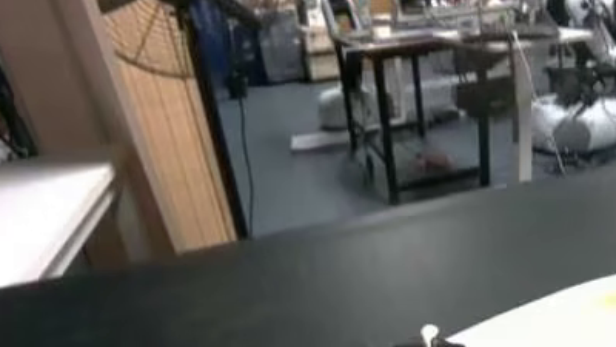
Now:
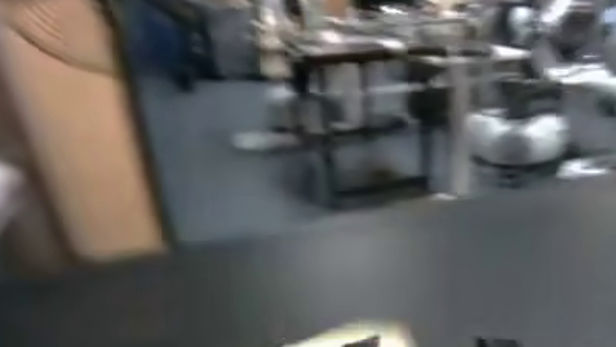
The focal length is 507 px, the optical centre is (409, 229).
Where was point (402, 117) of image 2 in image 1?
[454, 111]
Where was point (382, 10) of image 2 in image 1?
[429, 3]
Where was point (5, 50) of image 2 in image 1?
[106, 56]
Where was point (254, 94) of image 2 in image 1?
[303, 96]
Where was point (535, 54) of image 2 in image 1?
[595, 35]
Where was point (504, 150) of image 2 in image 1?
[565, 137]
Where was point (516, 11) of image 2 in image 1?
out of view
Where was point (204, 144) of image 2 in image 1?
[260, 146]
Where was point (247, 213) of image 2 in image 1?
[308, 211]
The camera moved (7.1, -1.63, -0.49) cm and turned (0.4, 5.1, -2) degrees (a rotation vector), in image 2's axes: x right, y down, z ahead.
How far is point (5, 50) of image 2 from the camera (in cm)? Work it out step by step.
Match in image 1: (106, 56)
Lens distortion: small
Without the rotation = (106, 56) rotated by (-0.4, -5.1, 2) degrees = (49, 38)
Parallax in x = 49 - 5 = 44 px
Pixels from centre = 49 - 409 = -360 px
Depth = (focal length × move right - pixels from centre × move ahead) / parallax = (507 × 7.1 - (-360) × (-0.49)) / 44 = (3599.7 - 176.4) / 44 = 3423.3 / 44 = 77.8 cm
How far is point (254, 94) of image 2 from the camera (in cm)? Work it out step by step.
Match in image 1: (303, 96)
Lens distortion: small
Without the rotation = (303, 96) rotated by (-0.4, -5.1, 2) degrees = (260, 92)
Parallax in x = 260 - 254 = 6 px, too small to triangulate
Estimated depth ≈ 507.2 cm
